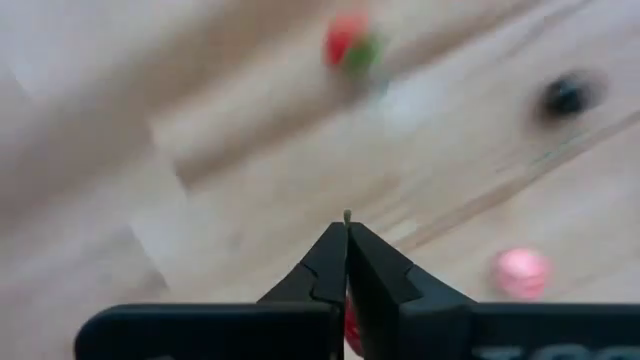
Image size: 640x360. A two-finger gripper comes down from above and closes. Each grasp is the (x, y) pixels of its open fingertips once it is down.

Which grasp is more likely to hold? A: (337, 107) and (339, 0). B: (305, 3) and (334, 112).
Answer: A

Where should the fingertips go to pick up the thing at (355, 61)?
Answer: [[311, 26], [378, 79]]

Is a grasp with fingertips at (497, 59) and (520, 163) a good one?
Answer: No

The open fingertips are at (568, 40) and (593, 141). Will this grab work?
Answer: No

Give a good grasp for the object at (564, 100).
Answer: [[548, 151], [559, 48]]

